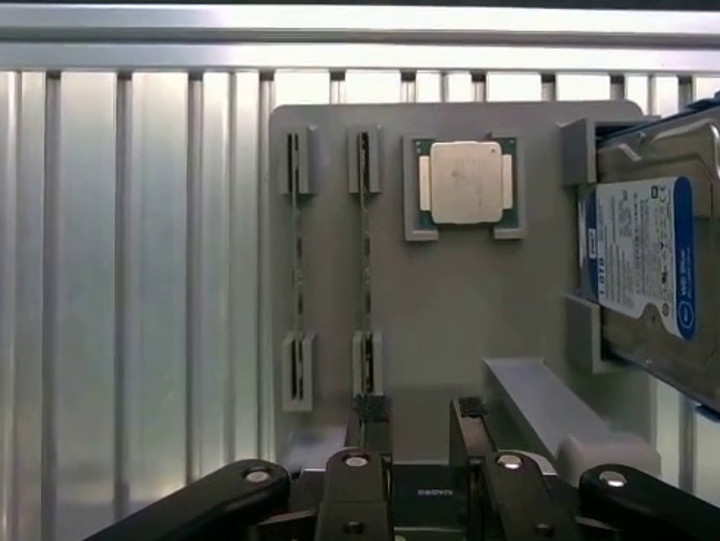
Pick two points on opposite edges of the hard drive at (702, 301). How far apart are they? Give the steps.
Physical size ≈ 10.2 cm
Edges: (697, 109), (705, 406)
Size in the image = √((705 − 697)² + (406 − 109)²) = 297 px
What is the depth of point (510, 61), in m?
0.33
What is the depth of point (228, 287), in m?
0.32
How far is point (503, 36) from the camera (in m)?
0.33
